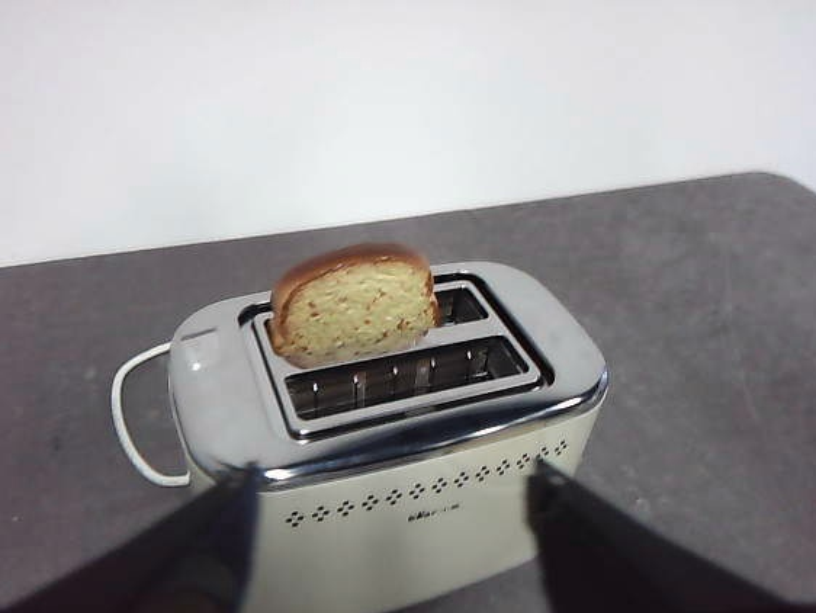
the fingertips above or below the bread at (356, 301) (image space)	Below.
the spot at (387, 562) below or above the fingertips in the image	Below.
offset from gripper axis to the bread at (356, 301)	0.022 metres to the left, 0.040 metres down.
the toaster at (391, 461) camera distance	0.337 metres.
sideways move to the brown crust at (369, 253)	0.014 metres to the left.
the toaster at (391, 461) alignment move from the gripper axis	0.001 metres to the left, 0.100 metres down.
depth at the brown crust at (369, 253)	0.387 metres.
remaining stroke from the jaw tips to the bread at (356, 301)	0.266 metres.
